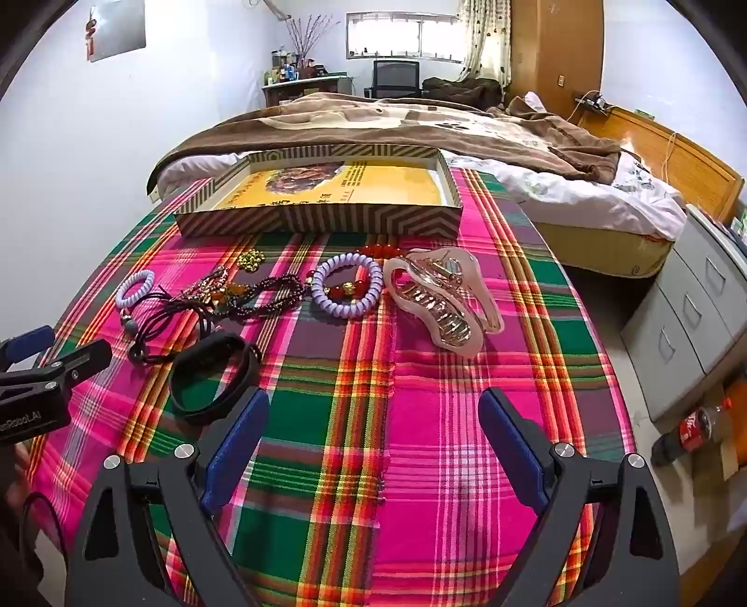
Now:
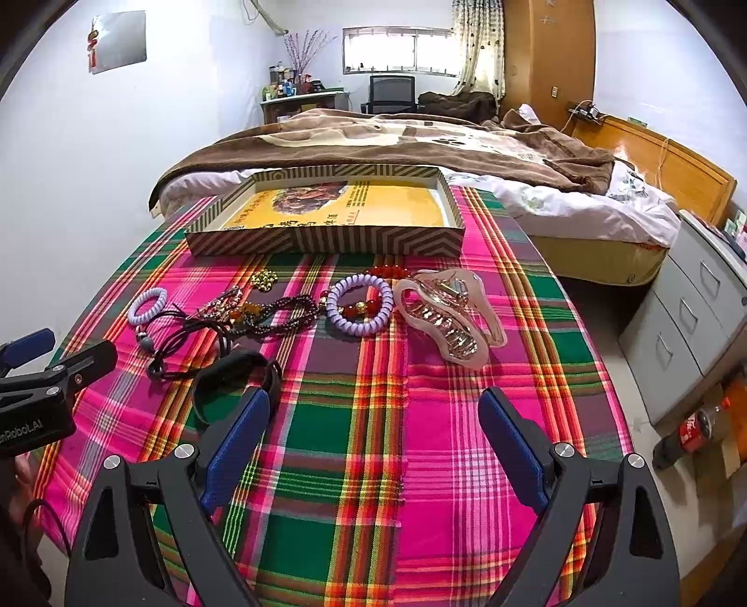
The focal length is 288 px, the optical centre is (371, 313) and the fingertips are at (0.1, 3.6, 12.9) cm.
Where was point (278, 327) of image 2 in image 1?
[261, 308]
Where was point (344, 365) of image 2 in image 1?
[327, 350]
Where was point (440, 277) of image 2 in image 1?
[432, 256]
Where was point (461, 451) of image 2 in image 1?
[450, 447]
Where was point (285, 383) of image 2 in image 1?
[264, 368]
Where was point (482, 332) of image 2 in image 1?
[476, 317]
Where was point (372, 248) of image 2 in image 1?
[364, 227]
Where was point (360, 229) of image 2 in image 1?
[352, 208]
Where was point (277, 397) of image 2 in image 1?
[254, 382]
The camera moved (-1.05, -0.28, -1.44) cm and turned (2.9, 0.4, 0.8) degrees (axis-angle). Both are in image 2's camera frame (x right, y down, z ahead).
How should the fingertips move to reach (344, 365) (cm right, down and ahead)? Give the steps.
Match in image 1: (327, 350)
Lens distortion: small
Corrected for the turn = (327, 350) rotated by (-2.9, -0.4, -0.8) degrees = (325, 366)
Shift in x = 325 - 344 = -19 px
Pixels from centre = 325 - 371 = -46 px
Depth = (focal length × move right - pixels from centre × move ahead) / shift = (288 × (-1.05) - (-46) × (-1.44)) / (-19) = (-302.4 - 66.24) / (-19) = -368.64 / (-19) = 19.4 cm
Right of the camera = (x - centre x) × depth / focal length = (344 - 371) × 19.4 / 288 = -1.8 cm
Down from the camera = (y - centre y) × depth / focal length = (365 - 313) × 19.4 / 288 = 3.5 cm
From the fingertips = (right, down, depth) - fingertips = (-1.8, 3.5, 19.4) - (0.1, 3.6, 12.9) = (-1.9, -0.1, 6.5) cm
Between the fingers? no
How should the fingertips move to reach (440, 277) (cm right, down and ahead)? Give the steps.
Match in image 1: (432, 256)
Lens distortion: small
Corrected for the turn = (432, 256) rotated by (-2.9, -0.4, -0.8) degrees = (429, 270)
Shift in x = 429 - 440 = -11 px
Pixels from centre = 429 - 371 = 58 px
Depth = (focal length × move right - pixels from centre × move ahead) / shift = (288 × (-1.05) - 58 × (-1.44)) / (-11) = (-302.4 - (-83.52)) / (-11) = -218.88 / (-11) = 19.9 cm
Right of the camera = (x - centre x) × depth / focal length = (440 - 371) × 19.9 / 288 = 4.8 cm
Down from the camera = (y - centre y) × depth / focal length = (277 - 313) × 19.9 / 288 = -2.5 cm
From the fingertips = (right, down, depth) - fingertips = (4.8, -2.5, 19.9) - (0.1, 3.6, 12.9) = (4.7, -6.1, 7.0) cm
Between the fingers? no
